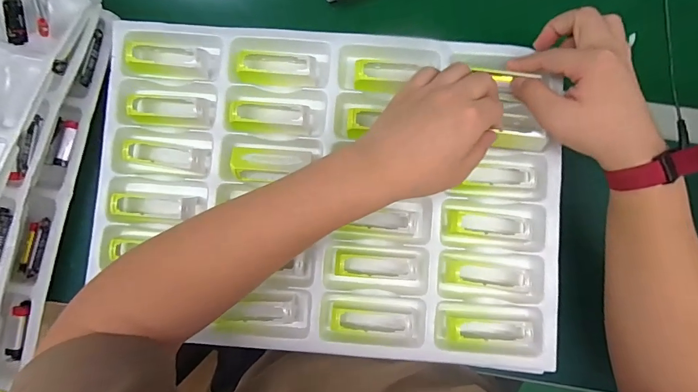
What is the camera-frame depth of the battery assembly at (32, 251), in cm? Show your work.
Edges: (45, 217), (28, 278)
True size across the line of sight ≈ 7.3 cm
Size in the image = √((45 − 28)² + (278 − 217)²) = 63 px
Focal length ≈ 380 px
Depth = focal length × true size / size in the image = 380 × 7.3 / 63 = 44.0 cm
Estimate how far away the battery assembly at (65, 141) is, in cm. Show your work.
Edges: (72, 120), (60, 166)
True size across the line of sight ≈ 5.6 cm
Size in the image = √((72 − 60)² + (166 − 120)²) = 48 px
Depth = focal length × true size / size in the image = 380 × 5.6 / 48 = 44.3 cm
